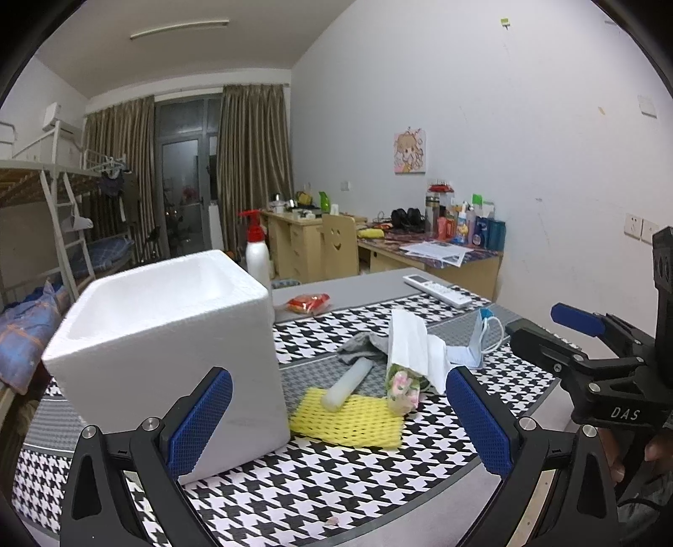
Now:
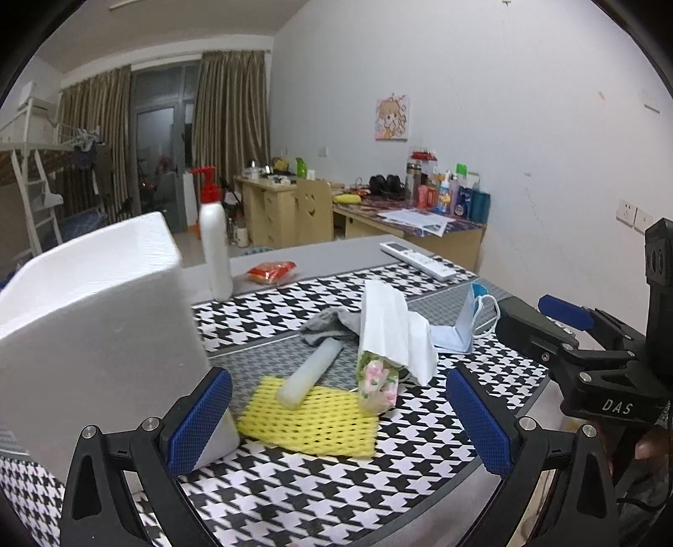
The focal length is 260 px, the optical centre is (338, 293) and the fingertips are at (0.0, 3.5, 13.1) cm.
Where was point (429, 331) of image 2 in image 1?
[446, 351]
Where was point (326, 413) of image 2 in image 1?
[361, 415]
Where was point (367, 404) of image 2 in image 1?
[394, 406]
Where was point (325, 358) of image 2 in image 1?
[359, 373]
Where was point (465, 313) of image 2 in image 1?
[475, 335]
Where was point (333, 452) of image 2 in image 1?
[367, 444]
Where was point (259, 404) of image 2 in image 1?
[306, 408]
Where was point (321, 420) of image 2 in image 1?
[357, 420]
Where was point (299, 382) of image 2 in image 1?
[338, 392]
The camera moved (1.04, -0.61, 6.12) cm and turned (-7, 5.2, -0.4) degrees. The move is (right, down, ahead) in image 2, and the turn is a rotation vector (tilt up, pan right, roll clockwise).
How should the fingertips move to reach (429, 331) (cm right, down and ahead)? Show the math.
In image 1: (446, 351)
Lens distortion: too large to triangulate
Estimated depth ≈ 25.7 cm
Right of the camera ≈ 9.5 cm
Down from the camera ≈ 4.0 cm
Offset = (right, down, depth) - fingertips = (9.5, 4.0, 25.7) - (0.0, 3.5, 13.1) = (9.5, 0.5, 12.6) cm
Would the fingertips close on that exact spot? no
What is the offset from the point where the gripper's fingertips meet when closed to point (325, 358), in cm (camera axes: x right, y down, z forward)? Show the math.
In image 1: (359, 373)
Lens distortion: too large to triangulate
Estimated depth ≈ 25.9 cm
Right of the camera = (x - centre x) × depth / focal length = (325 - 338) × 25.9 / 260 = -1.3 cm
Down from the camera = (y - centre y) × depth / focal length = (358 - 293) × 25.9 / 260 = 6.5 cm
Offset = (right, down, depth) - fingertips = (-1.3, 6.5, 25.9) - (0.0, 3.5, 13.1) = (-1.3, 3.0, 12.8) cm
Would the fingertips close on that exact spot? no
